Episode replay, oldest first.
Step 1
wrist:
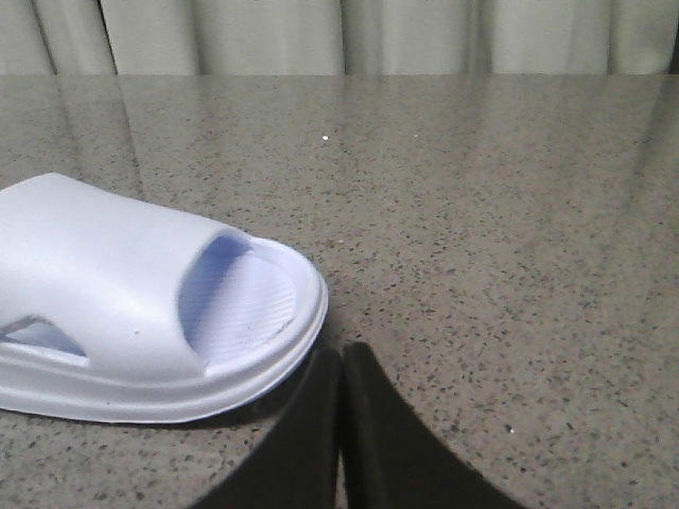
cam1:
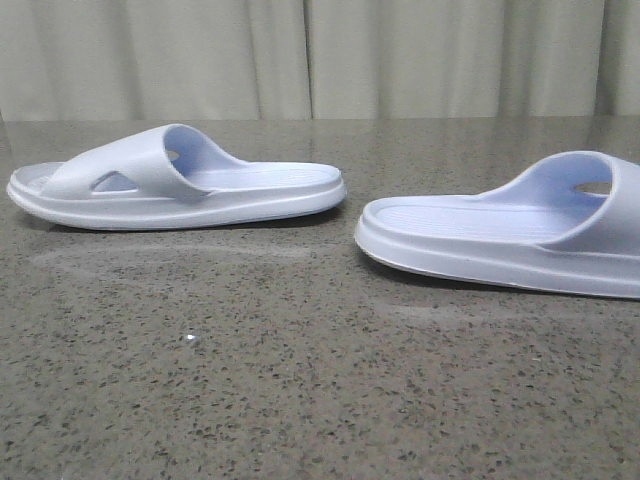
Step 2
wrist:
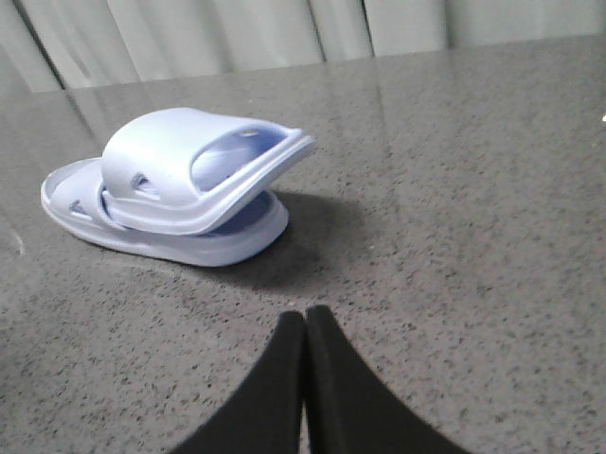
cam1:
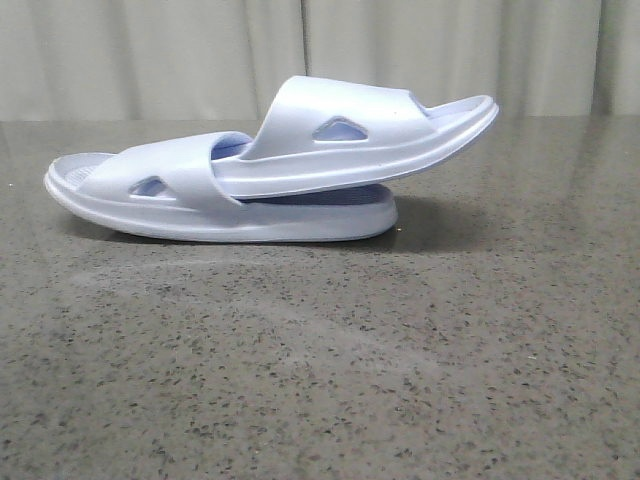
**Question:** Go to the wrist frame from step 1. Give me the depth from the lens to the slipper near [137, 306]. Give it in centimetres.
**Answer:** approximately 16.9 cm

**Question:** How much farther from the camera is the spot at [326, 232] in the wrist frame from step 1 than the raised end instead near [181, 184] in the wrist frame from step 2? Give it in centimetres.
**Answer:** 3.9 cm

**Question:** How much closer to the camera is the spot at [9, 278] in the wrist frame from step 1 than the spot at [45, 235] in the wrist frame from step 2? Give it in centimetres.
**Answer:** 25.6 cm

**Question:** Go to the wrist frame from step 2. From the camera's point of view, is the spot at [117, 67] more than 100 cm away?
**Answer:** no

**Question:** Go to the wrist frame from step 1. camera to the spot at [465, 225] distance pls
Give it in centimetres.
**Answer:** approximately 29.6 cm

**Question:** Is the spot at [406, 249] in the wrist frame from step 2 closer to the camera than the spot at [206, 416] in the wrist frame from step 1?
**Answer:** no

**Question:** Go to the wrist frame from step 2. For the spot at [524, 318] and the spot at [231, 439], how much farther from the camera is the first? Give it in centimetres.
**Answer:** approximately 15.8 cm

